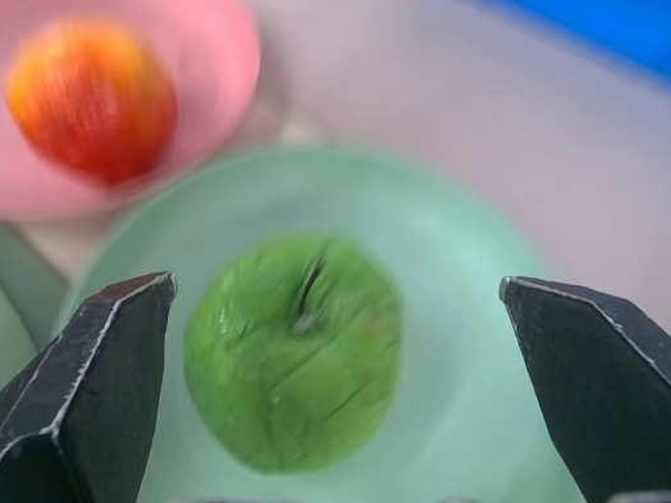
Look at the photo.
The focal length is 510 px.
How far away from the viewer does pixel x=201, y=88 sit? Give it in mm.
266
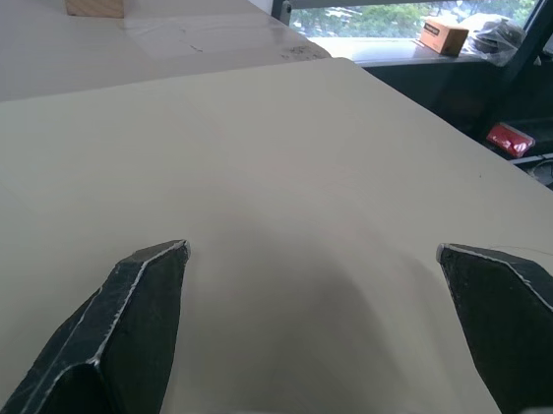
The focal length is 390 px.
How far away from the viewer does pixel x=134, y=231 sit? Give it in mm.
117
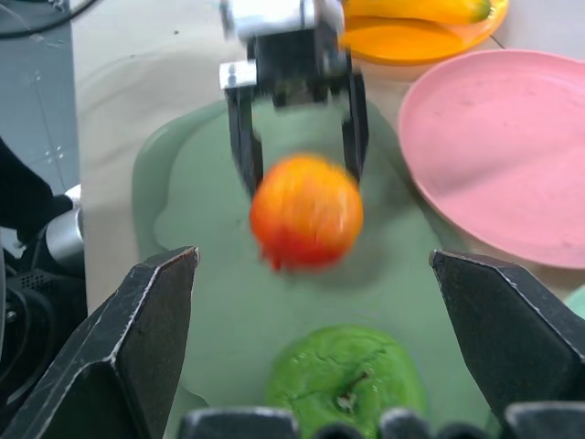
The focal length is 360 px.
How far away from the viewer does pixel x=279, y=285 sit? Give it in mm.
230
